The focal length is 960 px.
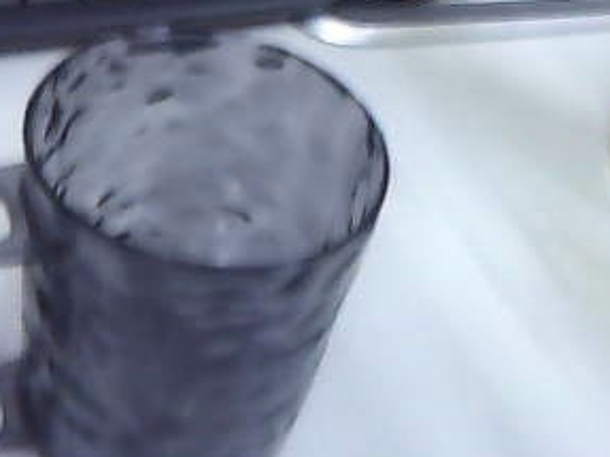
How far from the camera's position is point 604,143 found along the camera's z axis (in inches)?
15.62

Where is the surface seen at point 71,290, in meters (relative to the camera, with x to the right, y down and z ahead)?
(-0.040, 0.011, 0.176)

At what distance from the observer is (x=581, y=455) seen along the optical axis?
0.28m

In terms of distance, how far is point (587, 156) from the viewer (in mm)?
388

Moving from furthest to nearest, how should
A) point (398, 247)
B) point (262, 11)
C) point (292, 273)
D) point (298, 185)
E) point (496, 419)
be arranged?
point (262, 11) → point (398, 247) → point (496, 419) → point (298, 185) → point (292, 273)

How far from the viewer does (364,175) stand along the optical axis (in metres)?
0.19

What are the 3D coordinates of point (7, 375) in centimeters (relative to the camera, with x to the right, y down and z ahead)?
(-7.4, 3.7, 25.8)

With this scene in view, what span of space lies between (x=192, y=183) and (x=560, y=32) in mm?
288

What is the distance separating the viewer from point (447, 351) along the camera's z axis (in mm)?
301

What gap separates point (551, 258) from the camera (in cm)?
34.1

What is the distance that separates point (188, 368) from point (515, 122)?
0.794ft

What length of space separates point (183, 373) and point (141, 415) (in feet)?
0.07

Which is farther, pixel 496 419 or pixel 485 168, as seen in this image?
pixel 485 168

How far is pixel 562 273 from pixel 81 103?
203mm

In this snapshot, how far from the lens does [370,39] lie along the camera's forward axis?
408 millimetres

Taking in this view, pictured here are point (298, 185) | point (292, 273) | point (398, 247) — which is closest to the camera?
point (292, 273)

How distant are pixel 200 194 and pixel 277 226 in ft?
0.06

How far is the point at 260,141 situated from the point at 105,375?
0.184ft

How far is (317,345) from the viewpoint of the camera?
20.4 cm

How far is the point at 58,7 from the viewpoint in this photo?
0.35 meters

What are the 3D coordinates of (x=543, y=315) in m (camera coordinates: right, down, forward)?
(0.080, 0.030, 0.320)

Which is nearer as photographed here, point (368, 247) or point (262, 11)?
point (368, 247)

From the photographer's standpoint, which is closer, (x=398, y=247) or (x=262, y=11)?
(x=398, y=247)
